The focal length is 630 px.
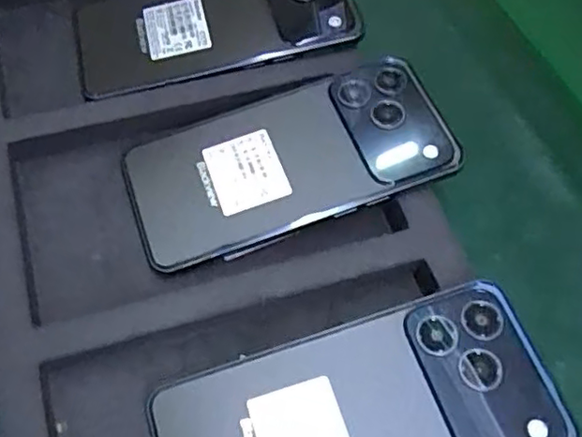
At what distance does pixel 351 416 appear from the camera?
0.884ft

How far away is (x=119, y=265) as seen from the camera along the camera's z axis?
30.7cm

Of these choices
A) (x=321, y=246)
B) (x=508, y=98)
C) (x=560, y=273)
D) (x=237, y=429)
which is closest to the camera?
(x=237, y=429)

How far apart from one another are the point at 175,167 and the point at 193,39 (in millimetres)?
83

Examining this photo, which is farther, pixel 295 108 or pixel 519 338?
pixel 295 108

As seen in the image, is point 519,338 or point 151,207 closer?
point 519,338

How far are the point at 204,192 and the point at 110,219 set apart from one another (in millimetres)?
51

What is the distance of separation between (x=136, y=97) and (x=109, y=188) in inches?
2.16

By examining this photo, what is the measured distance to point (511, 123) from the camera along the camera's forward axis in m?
0.384

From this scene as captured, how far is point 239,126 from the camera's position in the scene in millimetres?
332

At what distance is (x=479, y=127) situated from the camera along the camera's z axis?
0.378m

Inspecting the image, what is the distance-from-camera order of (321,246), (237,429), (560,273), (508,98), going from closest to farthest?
(237,429) → (321,246) → (560,273) → (508,98)

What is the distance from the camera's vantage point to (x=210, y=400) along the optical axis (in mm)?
272

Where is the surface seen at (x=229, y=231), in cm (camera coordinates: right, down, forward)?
(-3.1, 0.6, 30.9)

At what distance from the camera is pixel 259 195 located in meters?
0.317

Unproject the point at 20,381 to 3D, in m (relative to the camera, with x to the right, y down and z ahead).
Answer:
(-0.113, 0.068, 0.257)

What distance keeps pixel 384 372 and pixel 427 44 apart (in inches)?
9.01

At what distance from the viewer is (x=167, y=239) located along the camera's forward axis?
0.311 meters

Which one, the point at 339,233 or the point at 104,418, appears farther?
the point at 339,233

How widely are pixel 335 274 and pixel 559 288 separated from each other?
124 mm

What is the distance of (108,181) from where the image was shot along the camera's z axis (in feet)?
1.069

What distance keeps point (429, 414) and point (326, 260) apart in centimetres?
7.8

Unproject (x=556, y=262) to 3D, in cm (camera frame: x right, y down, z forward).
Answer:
(13.7, 2.2, 34.9)
